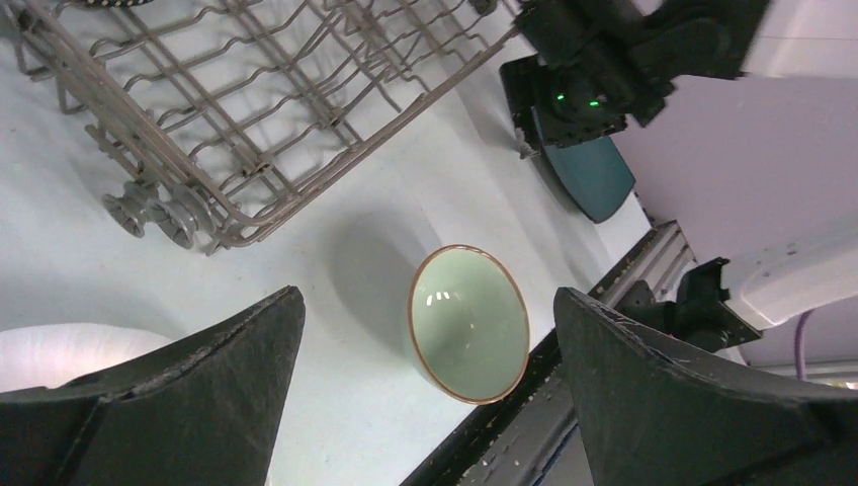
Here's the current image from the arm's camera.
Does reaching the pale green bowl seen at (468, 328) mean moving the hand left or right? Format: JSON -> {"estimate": "right"}
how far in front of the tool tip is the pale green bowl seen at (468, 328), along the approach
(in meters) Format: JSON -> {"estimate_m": 0.100}
